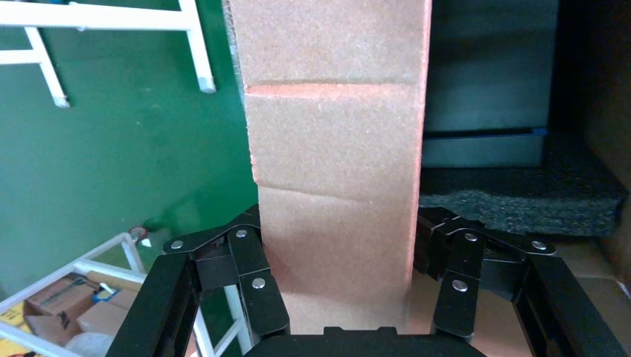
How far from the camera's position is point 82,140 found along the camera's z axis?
176.7cm

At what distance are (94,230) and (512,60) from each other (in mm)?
2518

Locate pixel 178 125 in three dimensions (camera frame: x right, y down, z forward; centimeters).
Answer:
(-61.8, -25.7, 145.2)

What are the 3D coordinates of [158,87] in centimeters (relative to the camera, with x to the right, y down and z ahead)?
(-68.5, -41.4, 140.0)

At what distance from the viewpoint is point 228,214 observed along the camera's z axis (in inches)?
62.61

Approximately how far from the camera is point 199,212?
65.81 inches

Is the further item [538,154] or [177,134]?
[177,134]

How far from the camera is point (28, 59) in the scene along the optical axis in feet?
5.326

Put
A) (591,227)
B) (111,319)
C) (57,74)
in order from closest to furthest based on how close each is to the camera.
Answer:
(591,227) → (111,319) → (57,74)

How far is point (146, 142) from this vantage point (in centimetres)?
158.0

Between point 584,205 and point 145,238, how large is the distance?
207.4 centimetres

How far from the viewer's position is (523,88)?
0.379 metres

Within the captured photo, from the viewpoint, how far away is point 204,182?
5.108ft

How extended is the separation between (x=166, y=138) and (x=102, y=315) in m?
0.781

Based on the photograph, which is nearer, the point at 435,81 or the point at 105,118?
the point at 435,81

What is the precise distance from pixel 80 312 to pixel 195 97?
982 millimetres

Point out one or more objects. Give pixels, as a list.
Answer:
- black foam (521, 196)

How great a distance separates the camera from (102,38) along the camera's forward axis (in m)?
1.402
